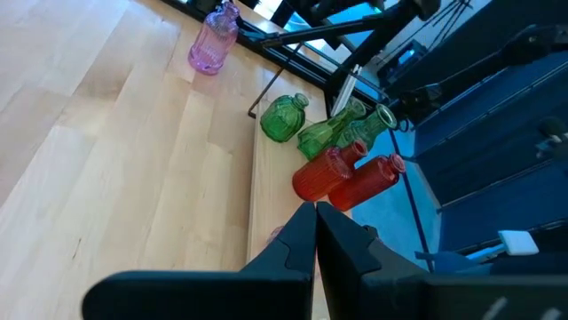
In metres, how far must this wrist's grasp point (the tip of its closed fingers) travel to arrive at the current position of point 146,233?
0.309

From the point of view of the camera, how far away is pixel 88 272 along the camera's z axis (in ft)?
0.980

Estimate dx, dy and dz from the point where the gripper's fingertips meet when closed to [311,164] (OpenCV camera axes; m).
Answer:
(0.029, -0.016, 0.350)

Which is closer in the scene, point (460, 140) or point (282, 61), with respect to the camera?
point (282, 61)

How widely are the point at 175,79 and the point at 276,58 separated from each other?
0.931 ft

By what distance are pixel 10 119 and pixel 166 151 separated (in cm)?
17.2

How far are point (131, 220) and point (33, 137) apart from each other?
14.6 cm

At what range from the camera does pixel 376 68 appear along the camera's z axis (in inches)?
139.58

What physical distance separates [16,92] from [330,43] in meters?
0.655

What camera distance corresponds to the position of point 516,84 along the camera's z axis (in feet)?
7.855

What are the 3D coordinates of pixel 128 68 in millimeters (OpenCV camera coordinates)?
(-251, -150, 451)

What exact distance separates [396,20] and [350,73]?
14.9cm

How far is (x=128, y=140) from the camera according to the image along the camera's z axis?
0.394 meters

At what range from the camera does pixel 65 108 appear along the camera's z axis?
0.364 m

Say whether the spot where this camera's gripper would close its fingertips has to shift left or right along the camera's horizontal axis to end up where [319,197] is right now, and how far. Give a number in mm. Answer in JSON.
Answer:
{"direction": "right", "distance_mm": 43}

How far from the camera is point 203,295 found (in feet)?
0.115

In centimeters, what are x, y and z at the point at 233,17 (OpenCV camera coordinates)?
(-9.0, -24.8, 48.8)

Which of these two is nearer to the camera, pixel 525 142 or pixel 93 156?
pixel 93 156

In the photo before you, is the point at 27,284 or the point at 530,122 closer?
the point at 27,284

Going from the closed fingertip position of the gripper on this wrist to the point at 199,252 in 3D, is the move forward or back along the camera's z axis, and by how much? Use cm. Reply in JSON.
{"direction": "forward", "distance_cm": 26.7}

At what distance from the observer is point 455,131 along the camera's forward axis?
8.755ft

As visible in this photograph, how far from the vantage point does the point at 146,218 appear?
359 mm

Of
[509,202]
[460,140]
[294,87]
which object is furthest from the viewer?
[460,140]

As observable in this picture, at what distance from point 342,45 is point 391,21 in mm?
177

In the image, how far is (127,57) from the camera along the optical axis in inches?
18.13

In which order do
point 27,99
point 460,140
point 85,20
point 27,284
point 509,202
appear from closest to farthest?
point 27,284, point 27,99, point 85,20, point 509,202, point 460,140

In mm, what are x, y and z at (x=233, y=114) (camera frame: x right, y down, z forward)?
(-98, -91, 537)
